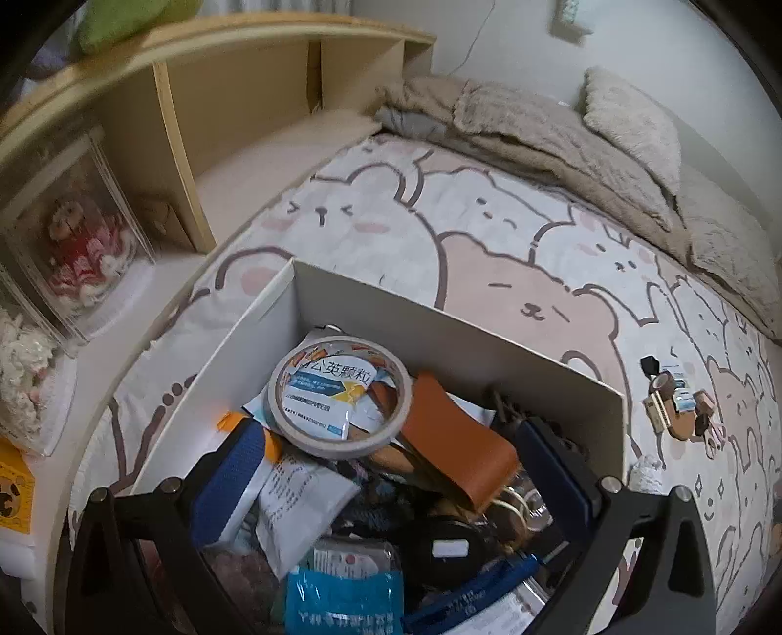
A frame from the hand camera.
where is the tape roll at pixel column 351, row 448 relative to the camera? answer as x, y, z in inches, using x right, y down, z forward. -0.8, 2.5, 6.2
